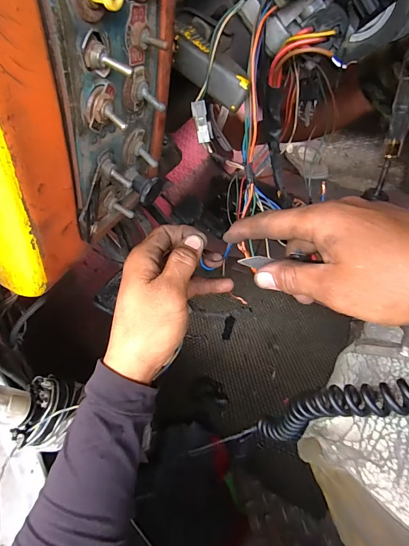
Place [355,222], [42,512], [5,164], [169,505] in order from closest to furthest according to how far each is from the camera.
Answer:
[5,164], [355,222], [42,512], [169,505]

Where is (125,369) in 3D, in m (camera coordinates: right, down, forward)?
(-0.061, 0.071, 0.257)

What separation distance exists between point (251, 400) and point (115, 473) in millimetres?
396

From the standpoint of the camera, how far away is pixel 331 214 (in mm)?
212

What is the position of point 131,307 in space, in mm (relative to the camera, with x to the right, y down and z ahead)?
(-59, 25, 260)

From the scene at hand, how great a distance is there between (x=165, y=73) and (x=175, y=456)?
20.24 inches

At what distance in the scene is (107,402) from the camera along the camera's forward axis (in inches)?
10.01

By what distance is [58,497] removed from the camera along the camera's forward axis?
0.245m

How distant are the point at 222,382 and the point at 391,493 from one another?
0.404m

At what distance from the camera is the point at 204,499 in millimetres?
508

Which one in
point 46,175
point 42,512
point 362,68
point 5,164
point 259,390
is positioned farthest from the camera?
point 362,68

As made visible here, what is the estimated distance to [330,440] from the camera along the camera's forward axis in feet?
0.930

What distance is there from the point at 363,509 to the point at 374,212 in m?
0.207

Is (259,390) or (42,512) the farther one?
(259,390)

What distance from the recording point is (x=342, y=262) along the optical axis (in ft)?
0.676

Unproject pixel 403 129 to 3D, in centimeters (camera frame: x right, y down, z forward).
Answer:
(40.1, -29.8, 68.8)

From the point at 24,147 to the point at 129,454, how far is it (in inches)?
9.15

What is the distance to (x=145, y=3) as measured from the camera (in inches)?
7.19

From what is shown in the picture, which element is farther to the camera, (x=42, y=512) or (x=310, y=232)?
(x=42, y=512)

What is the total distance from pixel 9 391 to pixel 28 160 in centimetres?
24.3

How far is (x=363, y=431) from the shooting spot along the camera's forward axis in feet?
0.897

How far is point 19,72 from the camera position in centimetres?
13.3

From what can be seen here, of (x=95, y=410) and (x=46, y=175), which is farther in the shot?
(x=95, y=410)
